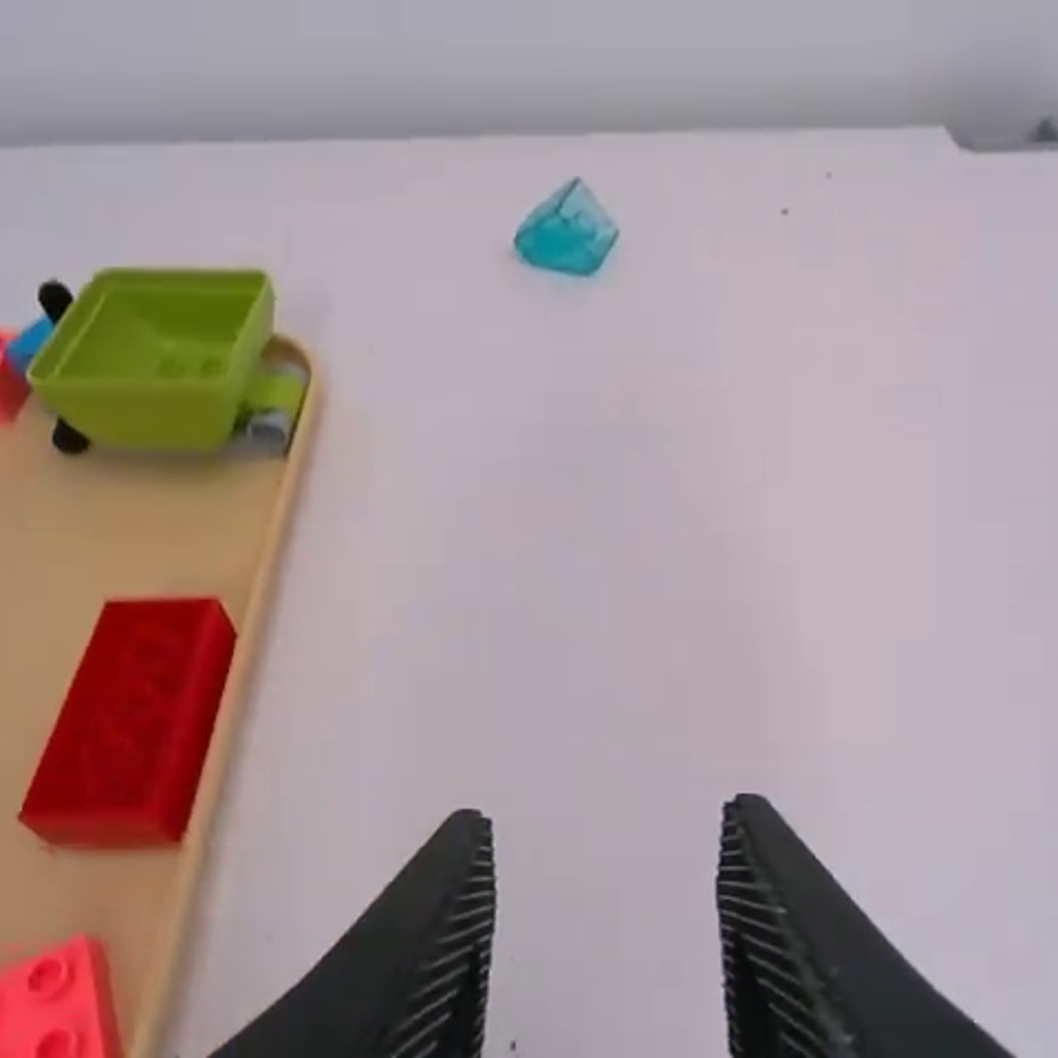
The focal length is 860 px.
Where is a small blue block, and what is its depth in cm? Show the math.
Location: (569, 236)
Edge pixels: (539, 205), (600, 266)
Size in pixels = sqrt((600 - 539)^2 + (266 - 205)^2) = 86 px
Physical size: about 3.8 cm
Depth = focal length * physical size / size in pixels = 860 * 3.8 / 86 = 38.0 cm
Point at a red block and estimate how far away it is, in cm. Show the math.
Location: (124, 759)
Edge pixels: (96, 846), (164, 599)
Size in pixels = sqrt((164 - 96)^2 + (846 - 599)^2) = 256 px
Physical size: about 6.6 cm
Depth = focal length * physical size / size in pixels = 860 * 6.6 / 256 = 22.2 cm
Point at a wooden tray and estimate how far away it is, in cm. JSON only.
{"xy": [9, 538], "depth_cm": 28.6}
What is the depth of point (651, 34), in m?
0.466
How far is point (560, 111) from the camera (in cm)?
49.4
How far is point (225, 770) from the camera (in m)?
0.237
